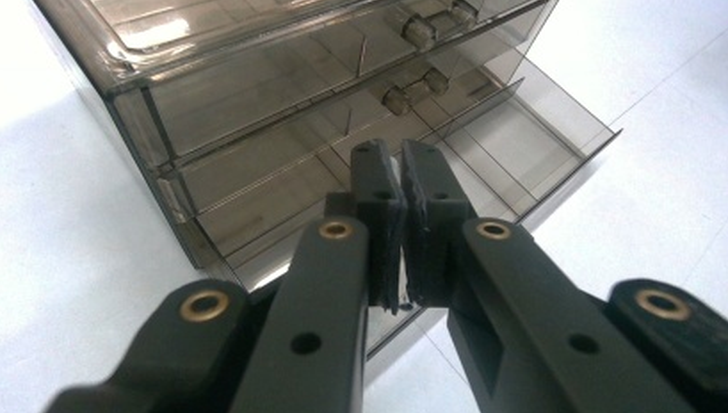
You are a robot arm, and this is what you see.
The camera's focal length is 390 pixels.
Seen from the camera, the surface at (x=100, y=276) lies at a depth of 161 millimeters.
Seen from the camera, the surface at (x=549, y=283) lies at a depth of 64 millimeters.
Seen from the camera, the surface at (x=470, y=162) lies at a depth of 230 millimeters.
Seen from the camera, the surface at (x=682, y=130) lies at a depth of 282 millimeters.
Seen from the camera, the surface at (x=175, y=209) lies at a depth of 130 millimeters.
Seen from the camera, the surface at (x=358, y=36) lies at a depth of 130 millimeters.
